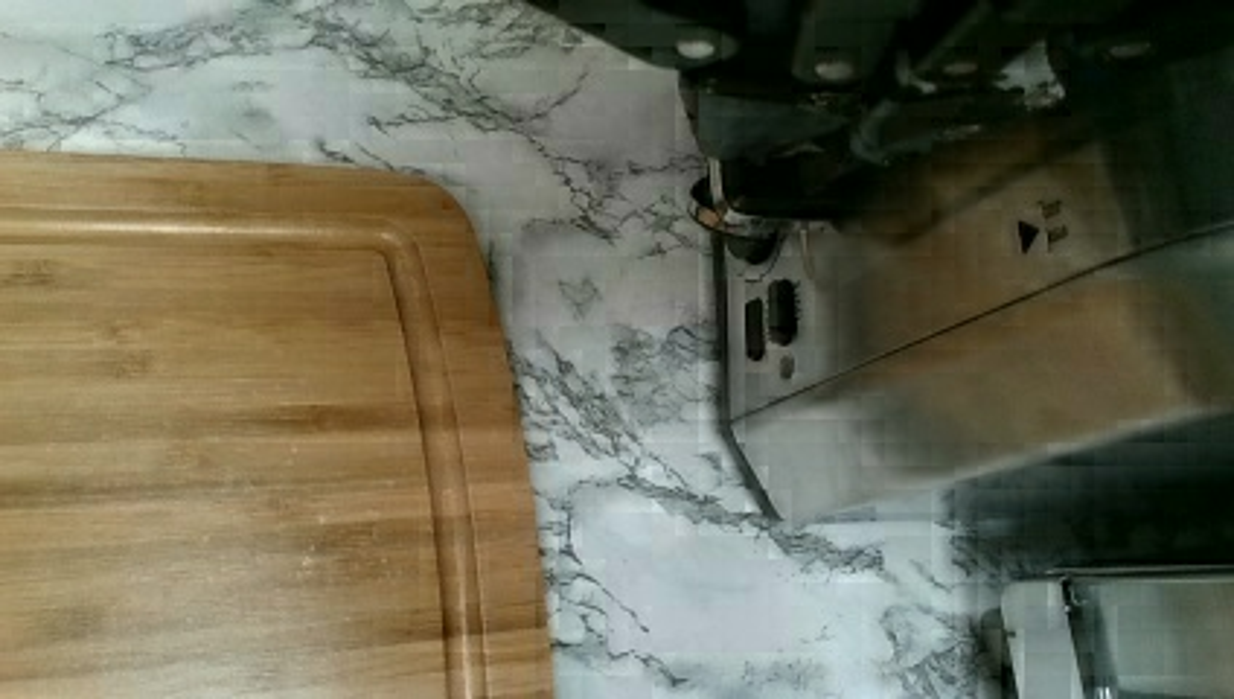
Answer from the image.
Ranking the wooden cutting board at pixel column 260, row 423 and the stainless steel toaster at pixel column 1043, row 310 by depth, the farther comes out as the wooden cutting board.
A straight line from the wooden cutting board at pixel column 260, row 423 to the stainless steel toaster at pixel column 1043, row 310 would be 17.5 cm long.
